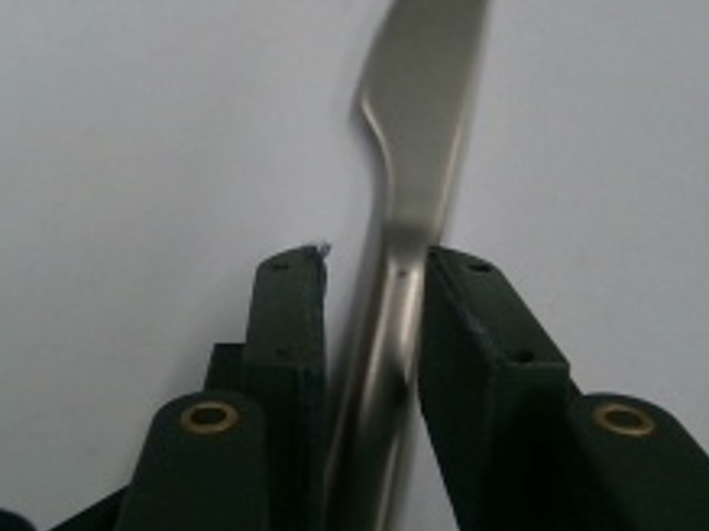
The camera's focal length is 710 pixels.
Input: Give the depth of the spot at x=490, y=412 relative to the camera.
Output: 7.5 centimetres
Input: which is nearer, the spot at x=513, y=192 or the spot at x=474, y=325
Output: The spot at x=474, y=325
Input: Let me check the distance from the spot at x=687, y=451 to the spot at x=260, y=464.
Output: 4.0 centimetres
